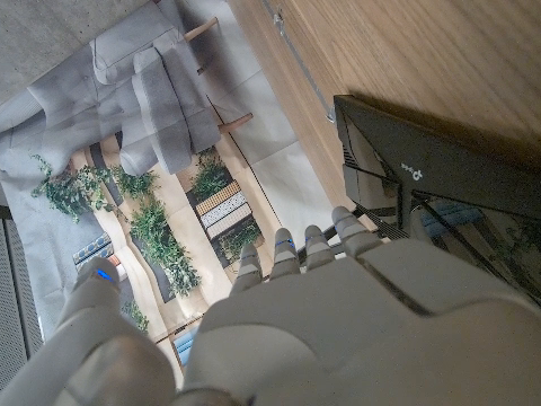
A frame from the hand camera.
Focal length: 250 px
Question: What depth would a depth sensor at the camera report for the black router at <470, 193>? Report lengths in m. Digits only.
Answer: 0.156

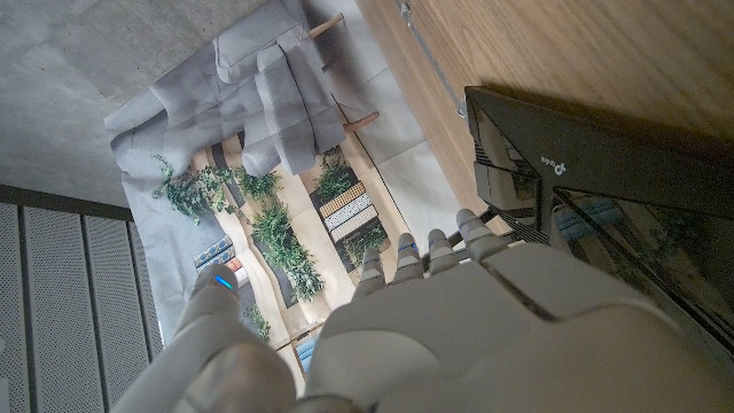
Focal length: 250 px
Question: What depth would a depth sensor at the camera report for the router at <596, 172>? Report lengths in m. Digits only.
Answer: 0.136

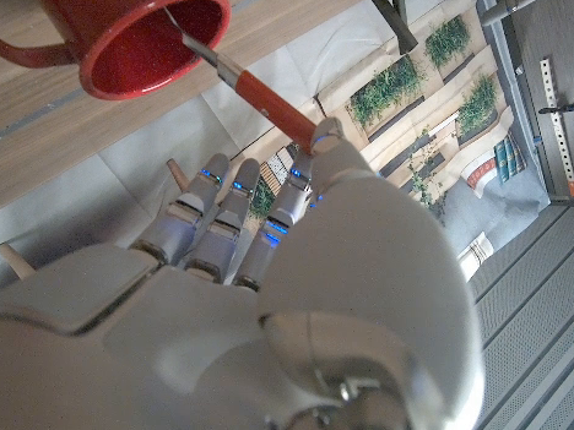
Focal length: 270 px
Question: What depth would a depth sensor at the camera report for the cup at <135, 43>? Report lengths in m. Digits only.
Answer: 0.182

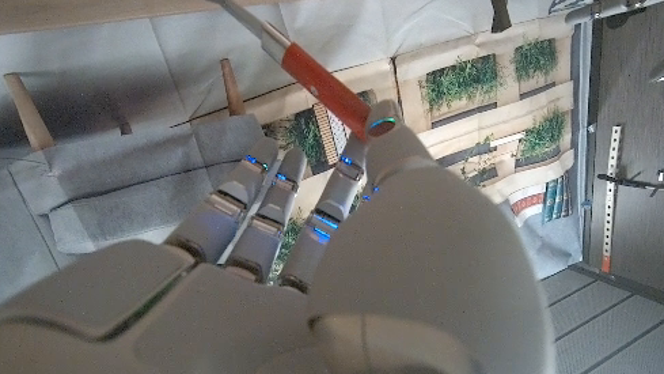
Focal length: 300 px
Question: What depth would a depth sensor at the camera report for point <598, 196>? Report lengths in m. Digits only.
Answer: 1.942

